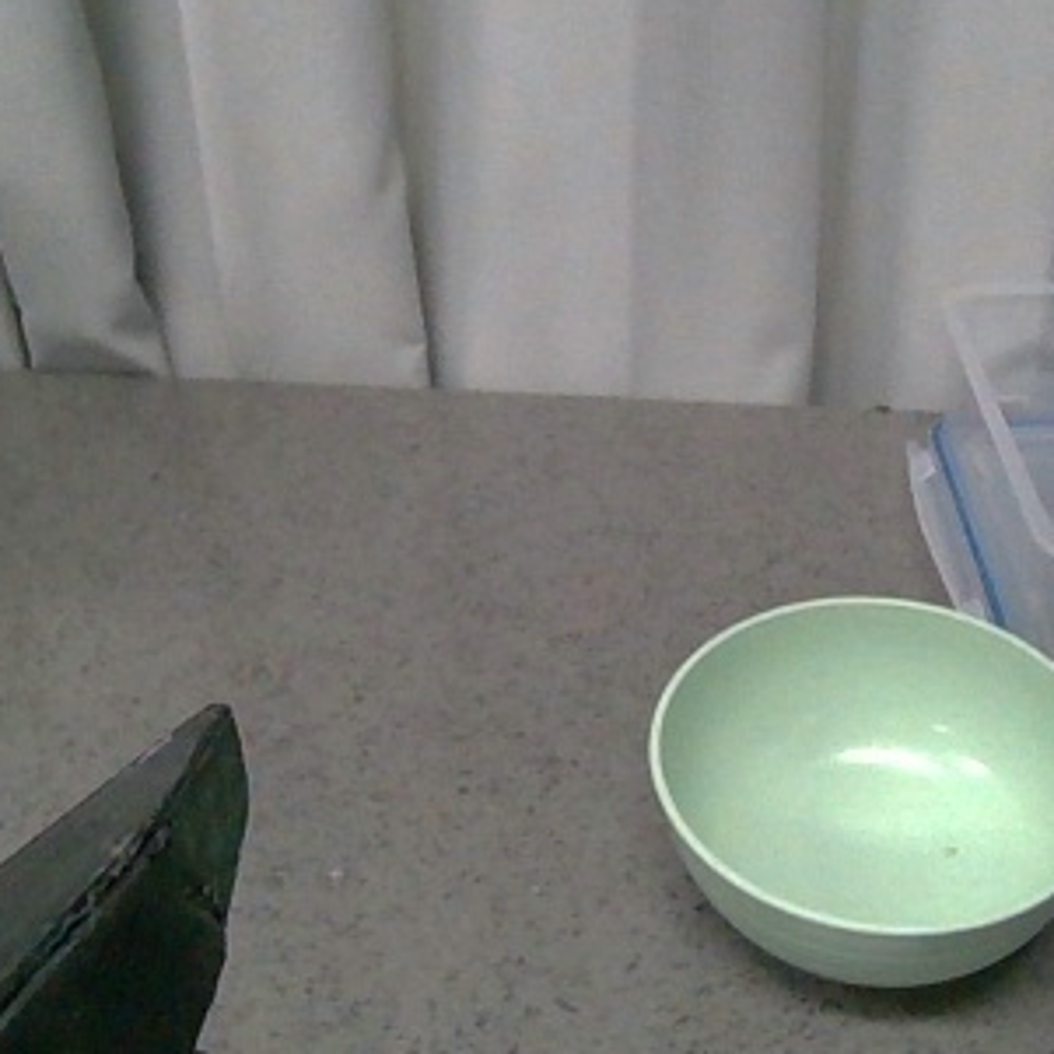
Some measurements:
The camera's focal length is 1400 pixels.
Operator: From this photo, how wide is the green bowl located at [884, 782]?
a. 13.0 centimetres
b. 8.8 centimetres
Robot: a
